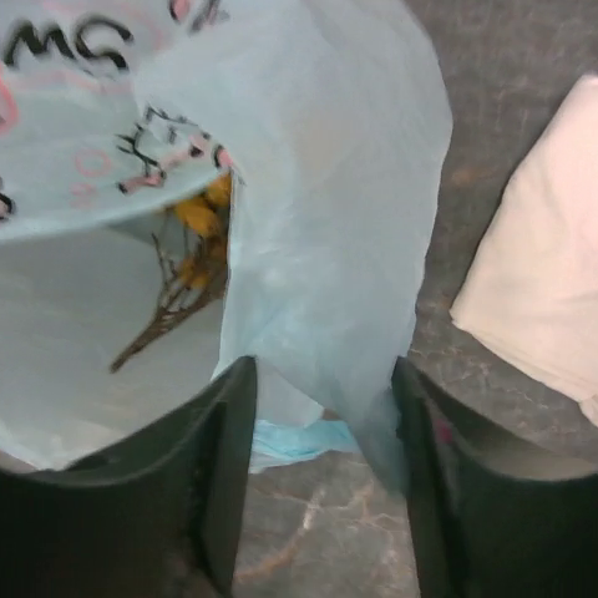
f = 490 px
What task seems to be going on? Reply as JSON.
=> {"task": "handling a plastic bag with the gripper"}
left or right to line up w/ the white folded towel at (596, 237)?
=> right
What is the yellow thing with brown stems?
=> It looks like a small bunch of flowers, possibly artificial or dried.
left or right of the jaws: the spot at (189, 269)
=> left
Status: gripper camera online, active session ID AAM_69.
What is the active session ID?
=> The active session ID is AAM_69.
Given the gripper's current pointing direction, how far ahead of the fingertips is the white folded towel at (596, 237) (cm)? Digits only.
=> 18.0
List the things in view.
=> Plastic bag, yellow flowers, folded cloth, gripper fingers
